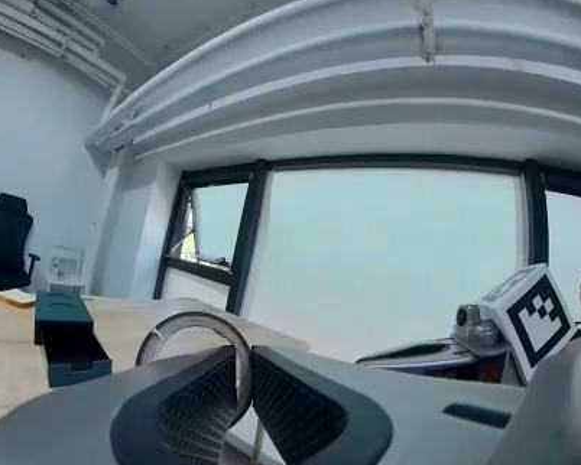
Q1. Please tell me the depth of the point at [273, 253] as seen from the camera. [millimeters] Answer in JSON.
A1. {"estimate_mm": 1500}

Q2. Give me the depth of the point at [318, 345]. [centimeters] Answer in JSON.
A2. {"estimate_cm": 125.0}

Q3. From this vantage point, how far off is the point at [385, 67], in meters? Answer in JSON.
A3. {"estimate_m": 0.910}

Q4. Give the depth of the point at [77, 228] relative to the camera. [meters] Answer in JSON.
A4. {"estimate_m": 1.791}

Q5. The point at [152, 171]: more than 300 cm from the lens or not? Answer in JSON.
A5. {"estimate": false}

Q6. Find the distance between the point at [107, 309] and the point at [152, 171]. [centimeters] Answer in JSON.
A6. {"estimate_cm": 160.6}

